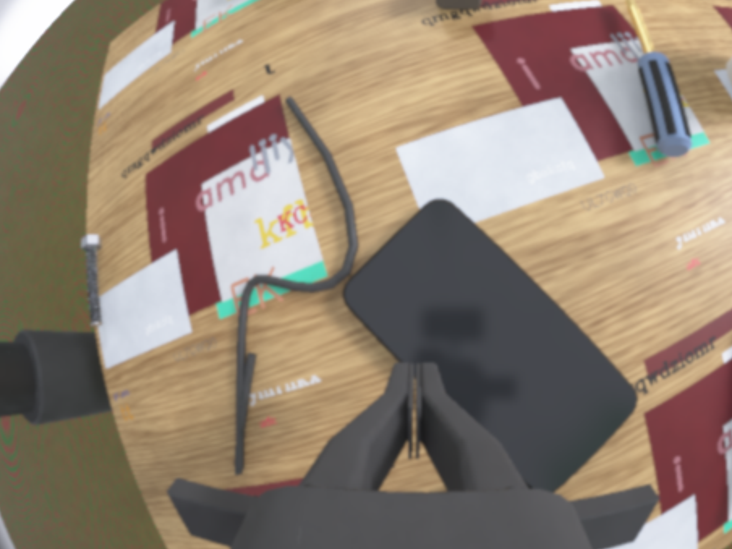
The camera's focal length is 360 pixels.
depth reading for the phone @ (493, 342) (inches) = 6
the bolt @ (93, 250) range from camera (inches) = 9
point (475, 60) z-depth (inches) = 7
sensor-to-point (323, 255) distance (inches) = 7
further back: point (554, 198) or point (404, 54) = point (404, 54)
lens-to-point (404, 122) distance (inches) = 7
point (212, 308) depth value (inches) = 8
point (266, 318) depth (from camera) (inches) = 7
